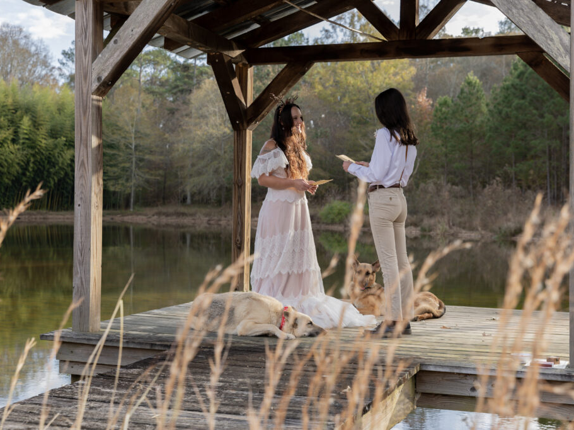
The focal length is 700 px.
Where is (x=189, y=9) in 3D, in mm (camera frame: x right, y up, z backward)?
(-823, 1742, -5933)

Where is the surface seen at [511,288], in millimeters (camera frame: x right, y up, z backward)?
(350, -114, -1096)

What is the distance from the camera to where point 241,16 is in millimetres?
5897

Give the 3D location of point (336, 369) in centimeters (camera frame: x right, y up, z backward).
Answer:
(9, -28, -125)

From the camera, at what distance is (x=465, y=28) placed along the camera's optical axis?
95.9ft

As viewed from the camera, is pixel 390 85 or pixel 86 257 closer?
pixel 86 257

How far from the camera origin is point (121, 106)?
30.9 meters

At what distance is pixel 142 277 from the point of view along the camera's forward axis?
1269cm

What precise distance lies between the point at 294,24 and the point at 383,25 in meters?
0.92

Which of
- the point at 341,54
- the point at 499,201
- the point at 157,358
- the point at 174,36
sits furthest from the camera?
the point at 499,201

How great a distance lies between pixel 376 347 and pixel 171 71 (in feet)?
117

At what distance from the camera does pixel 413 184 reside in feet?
79.9

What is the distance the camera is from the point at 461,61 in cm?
3263

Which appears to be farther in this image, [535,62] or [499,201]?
[499,201]

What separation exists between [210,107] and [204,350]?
81.9 ft

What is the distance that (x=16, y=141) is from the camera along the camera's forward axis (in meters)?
27.2

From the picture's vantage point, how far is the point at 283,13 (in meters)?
6.62

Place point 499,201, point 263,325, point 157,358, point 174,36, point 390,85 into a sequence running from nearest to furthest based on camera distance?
1. point 157,358
2. point 263,325
3. point 174,36
4. point 499,201
5. point 390,85

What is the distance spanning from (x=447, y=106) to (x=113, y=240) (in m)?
12.1

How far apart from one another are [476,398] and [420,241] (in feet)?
49.3

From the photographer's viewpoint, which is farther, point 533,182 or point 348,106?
point 348,106

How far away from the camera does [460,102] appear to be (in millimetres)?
23764

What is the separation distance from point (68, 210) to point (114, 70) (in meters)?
24.8
